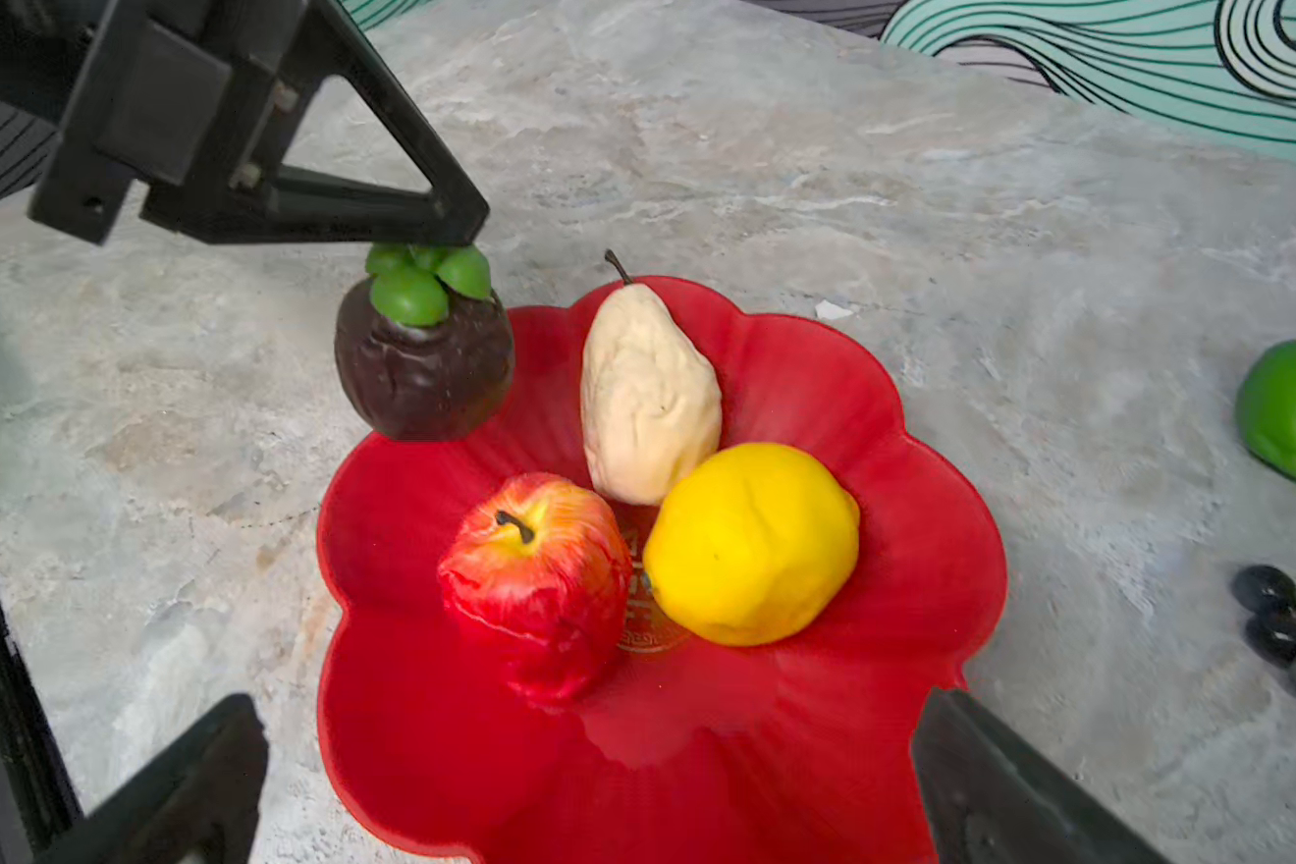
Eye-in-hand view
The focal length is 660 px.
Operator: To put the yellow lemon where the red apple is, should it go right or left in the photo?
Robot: left
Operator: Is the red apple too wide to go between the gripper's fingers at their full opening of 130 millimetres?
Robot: no
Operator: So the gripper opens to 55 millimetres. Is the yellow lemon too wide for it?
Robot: yes
